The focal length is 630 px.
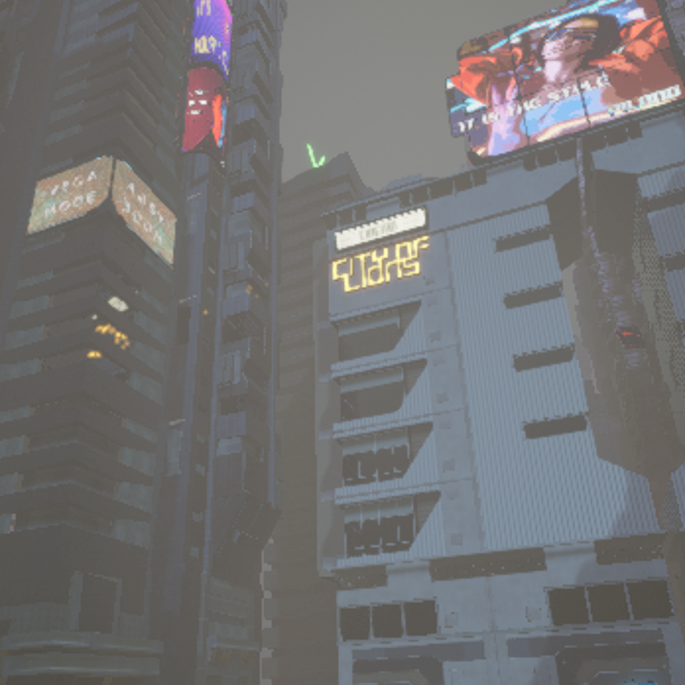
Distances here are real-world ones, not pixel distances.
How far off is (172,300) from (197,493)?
1823 cm

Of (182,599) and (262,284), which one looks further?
(262,284)

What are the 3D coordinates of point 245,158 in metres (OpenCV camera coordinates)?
(-9.88, -18.18, 68.32)

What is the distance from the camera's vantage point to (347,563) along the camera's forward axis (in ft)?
159

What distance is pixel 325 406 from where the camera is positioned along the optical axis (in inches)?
2364

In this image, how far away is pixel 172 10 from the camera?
7251cm

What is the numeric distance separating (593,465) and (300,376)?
39719 millimetres

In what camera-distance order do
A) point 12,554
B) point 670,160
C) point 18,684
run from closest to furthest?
1. point 18,684
2. point 12,554
3. point 670,160

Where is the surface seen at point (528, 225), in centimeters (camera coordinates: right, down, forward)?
(1657, -988, 5762)

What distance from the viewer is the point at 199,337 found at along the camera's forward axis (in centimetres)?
5573

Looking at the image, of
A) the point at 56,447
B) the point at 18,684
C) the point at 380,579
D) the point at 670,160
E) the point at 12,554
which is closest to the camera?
the point at 18,684

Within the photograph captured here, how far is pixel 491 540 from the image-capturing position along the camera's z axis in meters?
45.4

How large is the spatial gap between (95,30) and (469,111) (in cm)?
3731

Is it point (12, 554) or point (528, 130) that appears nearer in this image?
point (12, 554)

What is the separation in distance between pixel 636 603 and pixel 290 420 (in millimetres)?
43963

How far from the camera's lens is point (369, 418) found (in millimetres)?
54260

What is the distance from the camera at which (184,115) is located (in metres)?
67.2

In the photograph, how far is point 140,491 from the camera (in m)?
47.4

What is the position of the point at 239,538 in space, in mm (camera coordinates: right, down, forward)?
(-8200, 15828, 48603)

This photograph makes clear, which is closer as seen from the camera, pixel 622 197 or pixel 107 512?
pixel 107 512

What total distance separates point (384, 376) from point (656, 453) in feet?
118

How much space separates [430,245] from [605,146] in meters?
17.3

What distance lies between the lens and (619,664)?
126ft
